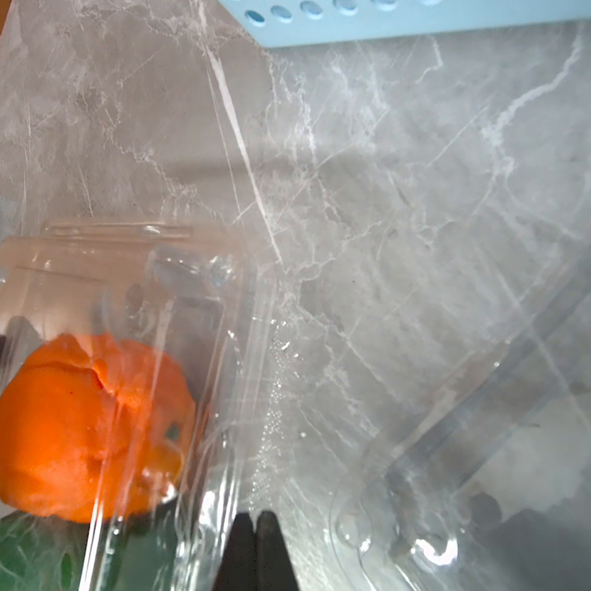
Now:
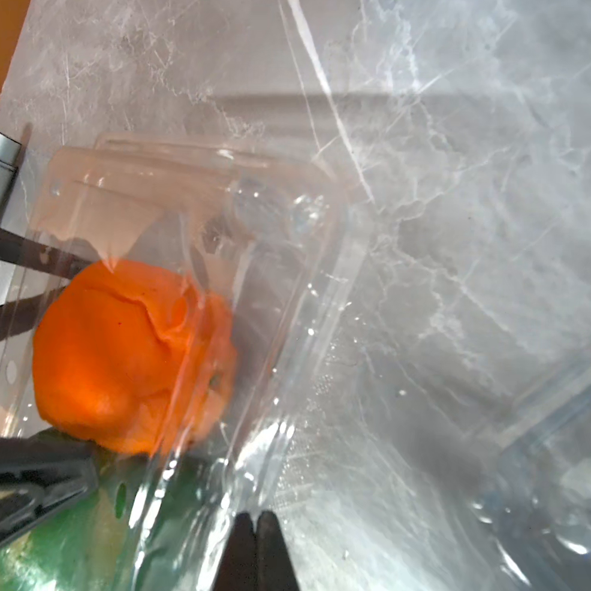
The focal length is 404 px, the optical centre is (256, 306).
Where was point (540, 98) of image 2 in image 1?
[405, 180]
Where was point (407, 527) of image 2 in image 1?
[306, 556]
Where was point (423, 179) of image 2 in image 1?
[319, 245]
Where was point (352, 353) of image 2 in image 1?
[266, 399]
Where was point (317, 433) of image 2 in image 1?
[237, 472]
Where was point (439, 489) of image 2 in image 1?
[330, 520]
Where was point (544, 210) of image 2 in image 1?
[407, 278]
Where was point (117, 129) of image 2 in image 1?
[72, 180]
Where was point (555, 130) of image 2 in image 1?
[415, 209]
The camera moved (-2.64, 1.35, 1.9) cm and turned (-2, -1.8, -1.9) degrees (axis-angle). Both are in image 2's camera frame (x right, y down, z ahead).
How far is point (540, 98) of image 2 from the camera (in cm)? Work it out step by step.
In image 1: (405, 180)
Lens distortion: small, but non-square pixels can throw off triangulation
Estimated depth ≈ 11.9 cm
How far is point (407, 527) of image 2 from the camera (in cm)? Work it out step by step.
In image 1: (306, 556)
Lens distortion: small, but non-square pixels can throw off triangulation
Estimated depth ≈ 12.1 cm
